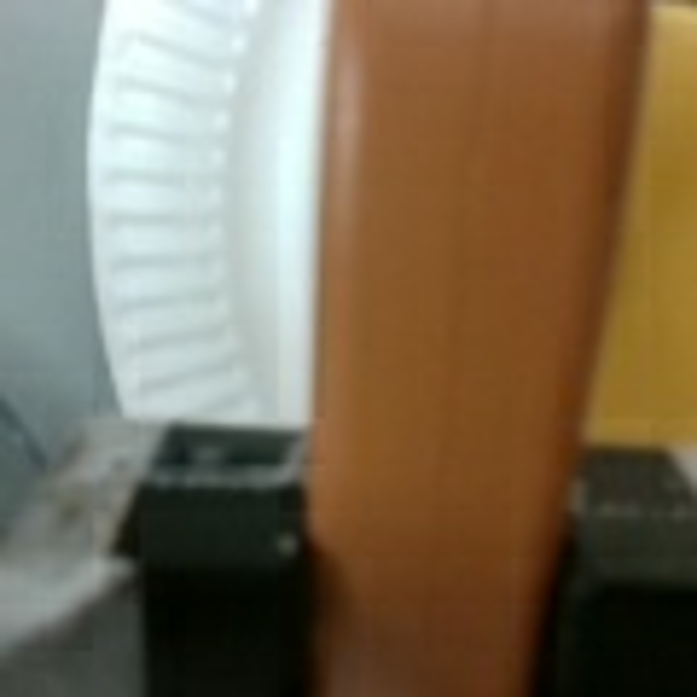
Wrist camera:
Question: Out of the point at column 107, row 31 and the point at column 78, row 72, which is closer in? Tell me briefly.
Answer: The point at column 107, row 31.

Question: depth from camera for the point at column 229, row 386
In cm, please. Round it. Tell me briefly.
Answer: Around 18 centimetres.

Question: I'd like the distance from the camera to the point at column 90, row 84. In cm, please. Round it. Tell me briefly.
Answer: 20 centimetres, roughly.

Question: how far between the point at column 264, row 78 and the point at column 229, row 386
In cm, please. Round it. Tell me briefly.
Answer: approx 6 centimetres

